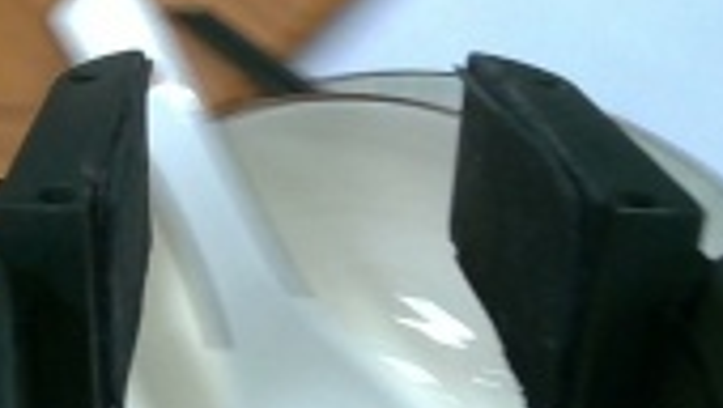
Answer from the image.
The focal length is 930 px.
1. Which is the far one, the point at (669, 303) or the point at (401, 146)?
point at (401, 146)
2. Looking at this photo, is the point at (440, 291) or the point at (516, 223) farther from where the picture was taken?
point at (440, 291)
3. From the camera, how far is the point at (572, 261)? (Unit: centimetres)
8.0
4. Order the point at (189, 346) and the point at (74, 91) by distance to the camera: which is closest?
point at (74, 91)
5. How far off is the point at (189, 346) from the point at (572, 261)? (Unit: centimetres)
10.9
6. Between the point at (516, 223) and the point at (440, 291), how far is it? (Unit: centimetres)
11.5
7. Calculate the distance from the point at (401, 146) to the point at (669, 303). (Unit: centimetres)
10.5
